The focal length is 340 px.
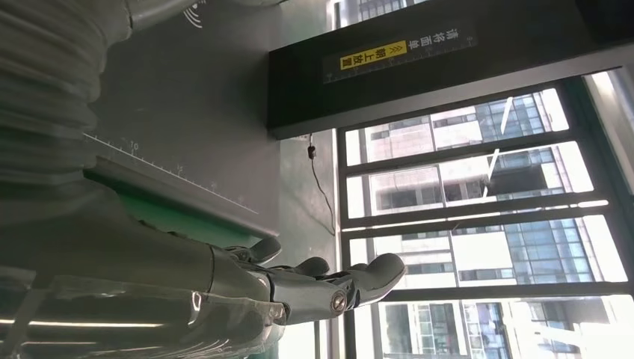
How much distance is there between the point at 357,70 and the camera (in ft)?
1.519

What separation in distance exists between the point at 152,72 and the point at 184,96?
1.64 inches

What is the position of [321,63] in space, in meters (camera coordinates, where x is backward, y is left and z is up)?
(-0.492, -0.010, 0.169)

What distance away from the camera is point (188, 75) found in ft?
1.139

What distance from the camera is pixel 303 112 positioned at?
481 mm

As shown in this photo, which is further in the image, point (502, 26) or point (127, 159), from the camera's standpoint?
point (502, 26)

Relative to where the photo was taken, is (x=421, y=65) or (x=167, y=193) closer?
(x=167, y=193)

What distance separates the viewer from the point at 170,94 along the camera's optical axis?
318 millimetres

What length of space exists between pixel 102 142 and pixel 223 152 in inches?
5.87

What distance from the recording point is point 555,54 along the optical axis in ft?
1.195

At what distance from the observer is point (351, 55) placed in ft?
1.557

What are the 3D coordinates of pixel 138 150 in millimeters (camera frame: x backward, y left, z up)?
(-277, 147, 23)

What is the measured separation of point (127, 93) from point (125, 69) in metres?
0.021

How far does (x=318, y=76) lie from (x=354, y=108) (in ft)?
0.263

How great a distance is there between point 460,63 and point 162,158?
0.355 meters

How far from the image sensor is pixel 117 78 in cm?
26.5

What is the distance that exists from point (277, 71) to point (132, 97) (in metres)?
0.280

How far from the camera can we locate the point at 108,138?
0.251 m

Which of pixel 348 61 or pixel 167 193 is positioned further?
pixel 348 61

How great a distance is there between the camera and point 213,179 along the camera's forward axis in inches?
14.31

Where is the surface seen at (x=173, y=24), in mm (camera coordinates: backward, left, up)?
(-336, 144, 156)
